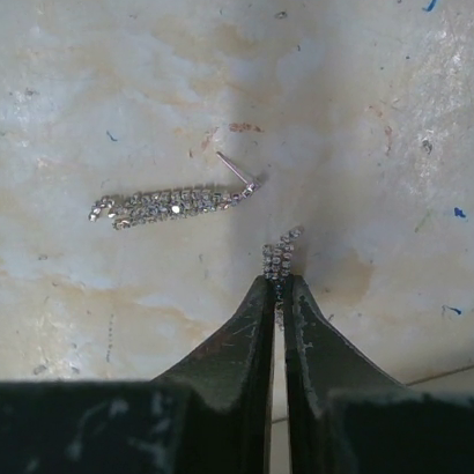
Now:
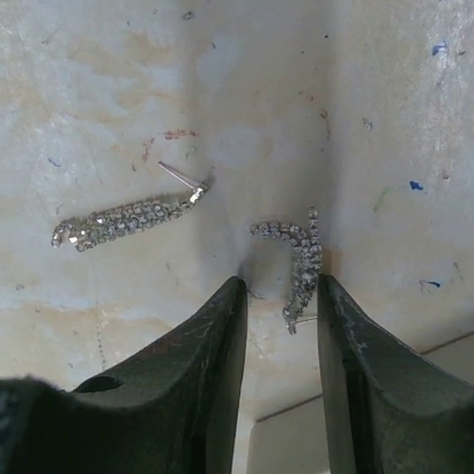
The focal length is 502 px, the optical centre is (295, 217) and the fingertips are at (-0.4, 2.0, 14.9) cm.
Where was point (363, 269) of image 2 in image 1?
[392, 287]
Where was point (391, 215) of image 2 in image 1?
[429, 238]
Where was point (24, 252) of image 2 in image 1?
[57, 222]
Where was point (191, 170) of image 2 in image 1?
[247, 165]
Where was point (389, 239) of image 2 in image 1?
[422, 261]
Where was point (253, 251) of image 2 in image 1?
[288, 254]
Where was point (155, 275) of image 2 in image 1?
[185, 265]
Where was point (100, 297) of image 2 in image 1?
[123, 279]
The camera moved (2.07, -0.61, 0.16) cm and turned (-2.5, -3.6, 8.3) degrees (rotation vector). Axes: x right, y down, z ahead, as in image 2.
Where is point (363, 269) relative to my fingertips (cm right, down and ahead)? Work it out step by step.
Match in image 1: (392, 287)
Lens distortion: small
Without the rotation = (392, 287) rotated by (2.5, 3.6, -8.3) degrees = (432, 249)
Disparity in x = 432 - 363 = 69 px
Pixels from centre = 432 - 295 = 137 px
Depth = (focal length * move right - pixels from centre * move ahead) / disparity = (502 * 2.07 - 137 * 0.16) / 69 = (1039.14 - 21.92) / 69 = 1017.22 / 69 = 14.7 cm
Right of the camera = (x - centre x) * depth / focal length = (363 - 295) * 14.7 / 502 = 2.0 cm
Down from the camera = (y - centre y) * depth / focal length = (269 - 217) * 14.7 / 502 = 1.5 cm
Offset = (right, down, depth) - fingertips = (2.0, 1.5, 14.7) - (-0.4, 2.0, 14.9) = (2.4, -0.5, -0.2) cm
Between the fingers? maybe
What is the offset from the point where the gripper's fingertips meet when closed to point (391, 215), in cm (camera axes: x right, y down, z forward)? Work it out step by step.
Match in image 1: (429, 238)
Lens distortion: small
Without the rotation = (429, 238) rotated by (2.5, 3.6, -8.3) degrees = (463, 194)
Disparity in x = 463 - 391 = 72 px
Pixels from centre = 463 - 295 = 168 px
Depth = (focal length * move right - pixels from centre * move ahead) / disparity = (502 * 2.07 - 168 * 0.16) / 72 = (1039.14 - 26.88) / 72 = 1012.26 / 72 = 14.1 cm
Right of the camera = (x - centre x) * depth / focal length = (391 - 295) * 14.1 / 502 = 2.7 cm
Down from the camera = (y - centre y) * depth / focal length = (215 - 217) * 14.1 / 502 = -0.1 cm
Offset = (right, down, depth) - fingertips = (2.7, -0.1, 14.1) - (-0.4, 2.0, 14.9) = (3.1, -2.1, -0.8) cm
Between the fingers? no
